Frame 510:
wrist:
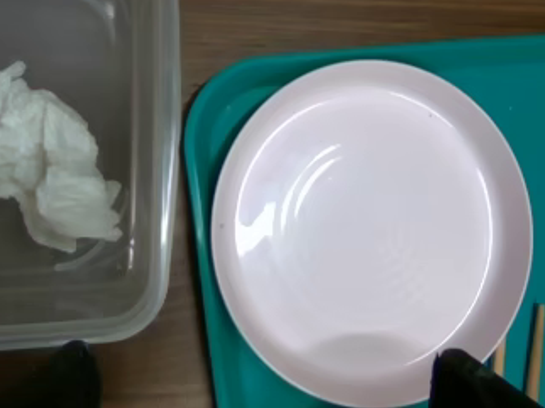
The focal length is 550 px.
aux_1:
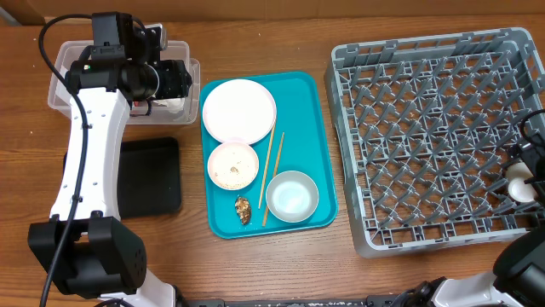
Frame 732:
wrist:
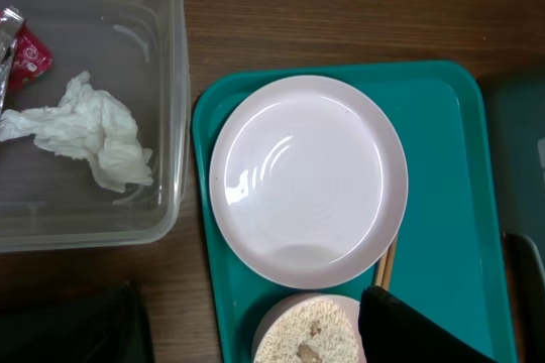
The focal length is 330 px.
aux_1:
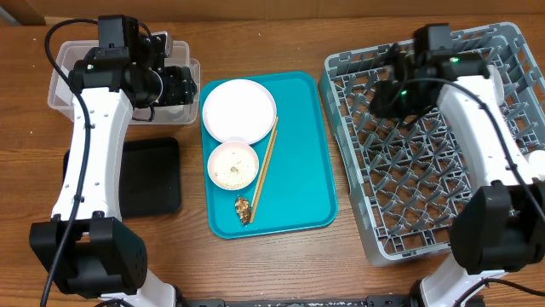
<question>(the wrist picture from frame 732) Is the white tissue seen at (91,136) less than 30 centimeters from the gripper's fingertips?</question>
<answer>Yes.</answer>
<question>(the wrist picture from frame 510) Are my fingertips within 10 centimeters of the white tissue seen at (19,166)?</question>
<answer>No.</answer>
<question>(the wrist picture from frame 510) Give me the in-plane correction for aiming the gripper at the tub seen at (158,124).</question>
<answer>The offset is 3.8 centimeters left and 0.3 centimeters up.</answer>
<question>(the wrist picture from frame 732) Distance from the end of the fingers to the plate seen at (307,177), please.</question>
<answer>roughly 21.7 centimeters</answer>
